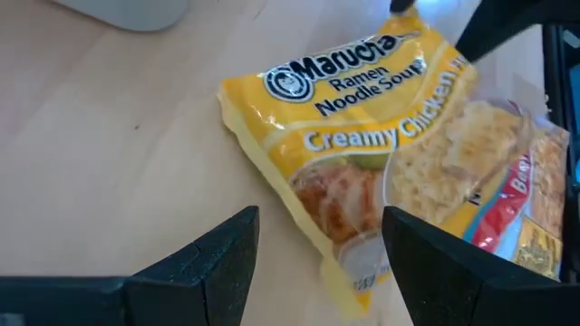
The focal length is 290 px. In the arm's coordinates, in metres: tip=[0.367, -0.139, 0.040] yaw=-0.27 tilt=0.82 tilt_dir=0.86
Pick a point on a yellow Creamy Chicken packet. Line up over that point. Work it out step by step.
Yellow Creamy Chicken packet: pixel (363, 172)
Spot straight below the gripper: (277, 233)
Error right in the picture ≈ 0.026 m
Error up in the picture ≈ 0.023 m
Picture right, in the arm's axes = (cos(yaw), sin(yaw)) = (cos(-0.27), sin(-0.27)) = (0.964, -0.267)
Picture up, in the arm's axes = (-sin(yaw), cos(yaw)) = (0.267, 0.964)
Move = error right × picture right + error up × picture up = 0.026 × (0.964, -0.267) + 0.023 × (0.267, 0.964) = (0.031, 0.015) m
New position = tip + move = (0.367, -0.139) + (0.031, 0.015) = (0.398, -0.124) m
Length of the move = √(0.031² + 0.015²) = 0.034 m
Lined up before moving (within 0.02 m)? 0.034 ≥ 0.02, so no
